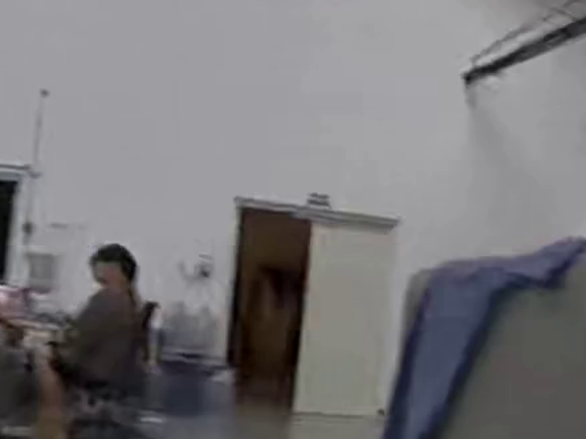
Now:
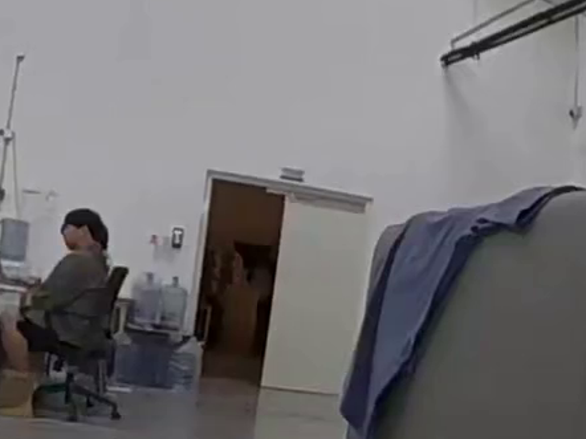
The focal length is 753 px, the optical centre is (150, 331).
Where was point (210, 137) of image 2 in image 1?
[235, 166]
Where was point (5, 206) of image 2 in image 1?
[34, 239]
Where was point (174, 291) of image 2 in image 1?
[204, 319]
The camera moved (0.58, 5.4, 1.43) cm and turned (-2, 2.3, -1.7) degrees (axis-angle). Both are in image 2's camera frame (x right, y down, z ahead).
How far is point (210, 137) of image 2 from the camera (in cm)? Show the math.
Match in image 1: (235, 166)
Lens distortion: small
With the camera's turn undone = (235, 166) rotated by (2, -2.3, 1.7) degrees = (210, 141)
Parallax in y = 141 - 137 = 4 px, too small to triangulate
Depth by eye: about 730.9 cm
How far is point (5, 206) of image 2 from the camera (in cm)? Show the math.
Match in image 1: (34, 239)
Lens distortion: small
With the camera's turn undone = (34, 239) rotated by (2, -2.3, 1.7) degrees = (5, 208)
Parallax in y = 208 - 206 = 2 px, too small to triangulate
Depth by eye: about 711.1 cm
